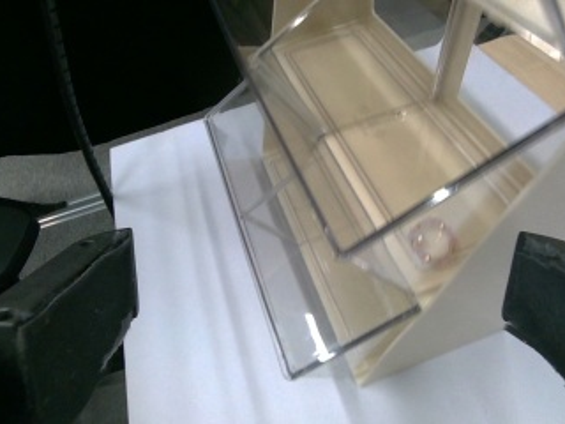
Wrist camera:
- I'm trying to figure out if pixel (429, 136) or pixel (318, 378) is closer to the camera. Which?
= pixel (429, 136)
- What is the distance between the camera and pixel (170, 18), in inches?
= 36.4
- please estimate depth for pixel (449, 152)
Report lengths in inches.
= 9.6
- Depth estimate for pixel (133, 204), please. Report lengths in inches.
= 16.9
